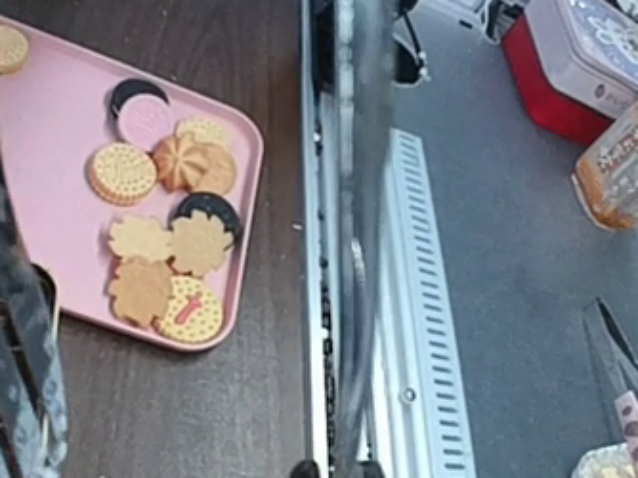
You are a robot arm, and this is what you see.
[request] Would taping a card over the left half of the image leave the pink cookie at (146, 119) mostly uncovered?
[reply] no
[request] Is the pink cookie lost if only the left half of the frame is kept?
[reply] no
